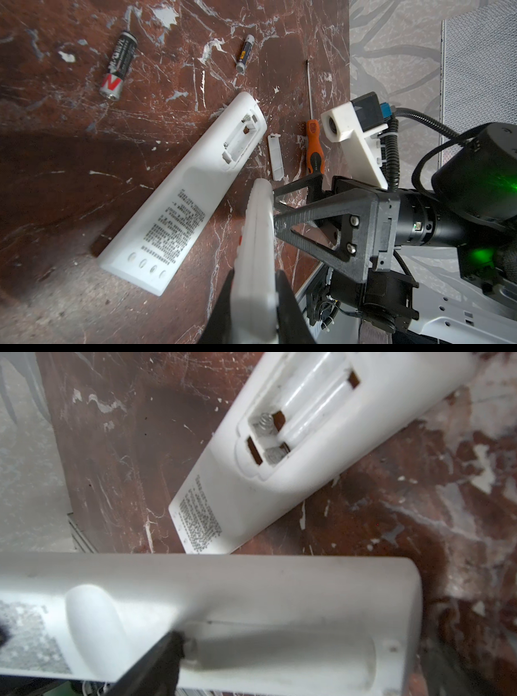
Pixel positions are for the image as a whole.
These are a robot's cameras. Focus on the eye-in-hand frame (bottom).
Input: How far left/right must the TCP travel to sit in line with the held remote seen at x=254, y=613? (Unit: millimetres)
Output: 12 millimetres left.
